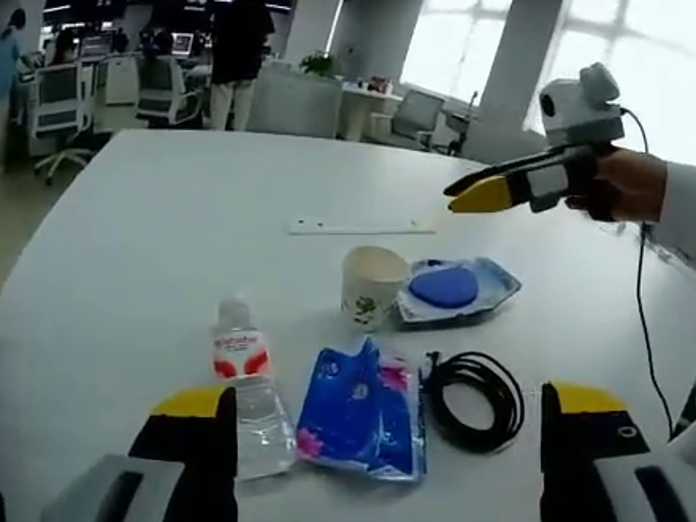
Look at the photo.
How wide is the paper cup from the gripper's point of view? about 2.4 in
What's the physical length of the paper cup? about 3.5 in
Judging from the image, how far is the blue packet at pixel x=359, y=424 from the paper cup at pixel x=367, y=289? about 5.4 in
How far back from the lens is the blue packet at pixel x=359, y=424? about 9.9 in
